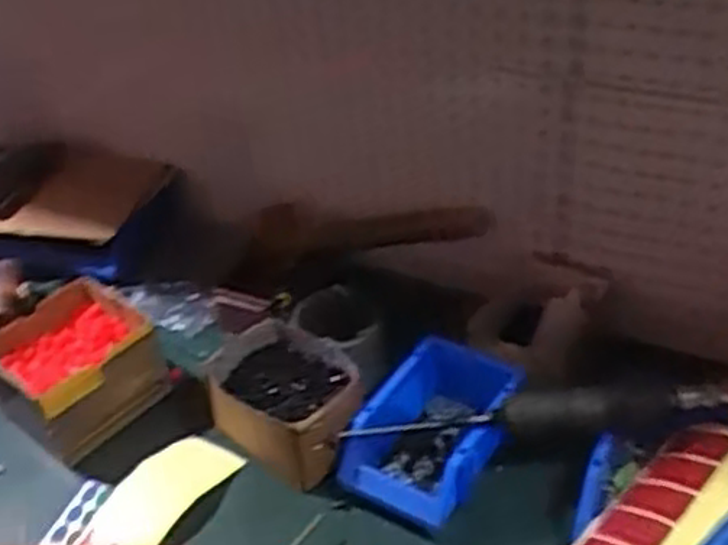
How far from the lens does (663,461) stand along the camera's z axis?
2.871 feet

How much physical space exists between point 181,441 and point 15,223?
15.61 inches

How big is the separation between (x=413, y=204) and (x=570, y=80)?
0.247 meters

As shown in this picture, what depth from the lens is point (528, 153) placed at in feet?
3.363

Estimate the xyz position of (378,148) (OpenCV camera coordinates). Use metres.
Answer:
(0.016, -0.141, 1.098)

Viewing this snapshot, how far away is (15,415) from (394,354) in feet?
1.420

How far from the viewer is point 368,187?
1.130 metres

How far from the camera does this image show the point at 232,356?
100.6 cm

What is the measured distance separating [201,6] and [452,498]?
25.71 inches

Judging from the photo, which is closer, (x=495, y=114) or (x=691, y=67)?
(x=691, y=67)

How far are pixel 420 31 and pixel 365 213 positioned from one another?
23.2 centimetres

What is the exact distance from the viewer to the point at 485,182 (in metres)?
1.068

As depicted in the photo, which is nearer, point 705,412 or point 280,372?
point 705,412

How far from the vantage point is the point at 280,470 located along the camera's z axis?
0.960m

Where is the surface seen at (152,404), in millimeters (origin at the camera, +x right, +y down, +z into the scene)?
(-236, 147, 1074)

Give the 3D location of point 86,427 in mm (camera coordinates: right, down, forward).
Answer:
(-313, 175, 1081)

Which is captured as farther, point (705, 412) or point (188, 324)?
point (188, 324)

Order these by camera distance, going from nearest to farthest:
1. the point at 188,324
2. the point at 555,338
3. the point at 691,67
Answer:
the point at 691,67, the point at 555,338, the point at 188,324

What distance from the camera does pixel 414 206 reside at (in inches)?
43.92

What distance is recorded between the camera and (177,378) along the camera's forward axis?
108.9cm

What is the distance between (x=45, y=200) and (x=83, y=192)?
52mm

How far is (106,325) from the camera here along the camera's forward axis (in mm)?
1069

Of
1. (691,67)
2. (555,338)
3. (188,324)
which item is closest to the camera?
(691,67)
